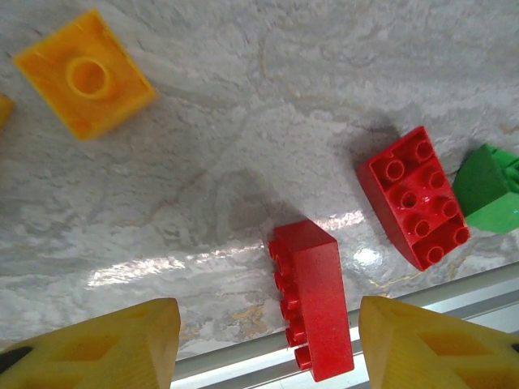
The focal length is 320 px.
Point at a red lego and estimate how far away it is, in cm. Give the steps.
Position in the image: (404, 182)
Edge pixels: (380, 219), (449, 185)
Apparent span = √((449 − 380)² + (219 − 185)²) = 77 px
Actual span ≈ 3.5 cm
Distance from the camera = focal length × actual span ÷ apparent span = 320 × 3.5 ÷ 77 = 14.5 cm
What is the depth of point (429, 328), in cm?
6.9
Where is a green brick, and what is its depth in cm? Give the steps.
Position in the image: (485, 185)
Edge pixels: (485, 144), (485, 229)
Apparent span = 229 − 144 = 85 px
Actual span ≈ 4.4 cm
Distance from the camera = focal length × actual span ÷ apparent span = 320 × 4.4 ÷ 85 = 16.6 cm
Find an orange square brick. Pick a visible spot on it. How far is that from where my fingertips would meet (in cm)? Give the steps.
Where the fingertips would meet: pixel (267, 314), depth ≈ 9.3 cm
Orange square brick: pixel (79, 69), depth ≈ 10.7 cm
Forward = object depth − fingertip depth = 10.7 − 9.3 = 1.4 cm
Right of the fingertips ≈ -6.4 cm
Down from the fingertips ≈ -7.8 cm
Total distance = √(forward² + right² + down²) = √(1.4² + (-6.4)² + (-7.8)²) = 10.2 cm
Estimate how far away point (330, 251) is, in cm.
12.6
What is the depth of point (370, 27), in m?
0.146
